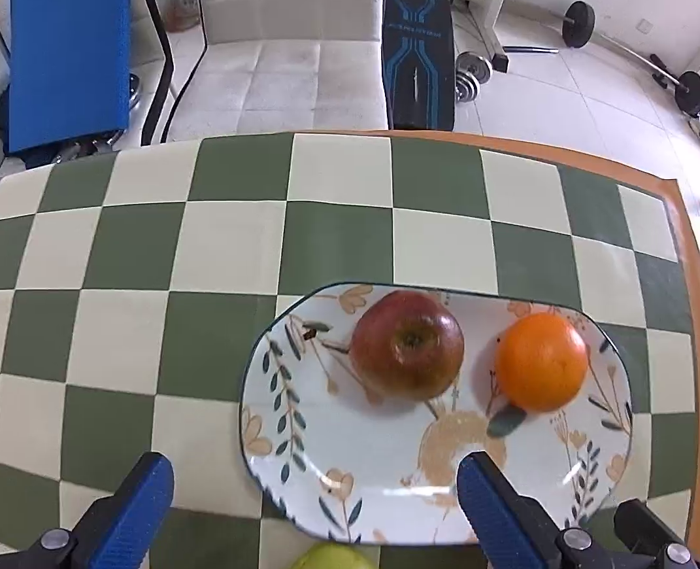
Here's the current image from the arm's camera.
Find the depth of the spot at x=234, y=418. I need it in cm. 24.0 centimetres.
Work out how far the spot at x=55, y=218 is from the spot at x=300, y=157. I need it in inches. 8.8 inches.
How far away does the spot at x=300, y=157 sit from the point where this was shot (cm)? 31.1 centimetres.
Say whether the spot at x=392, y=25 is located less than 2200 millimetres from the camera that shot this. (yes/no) Yes.
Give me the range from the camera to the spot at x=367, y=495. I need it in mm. 221 millimetres.
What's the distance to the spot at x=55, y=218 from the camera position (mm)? 282 millimetres.
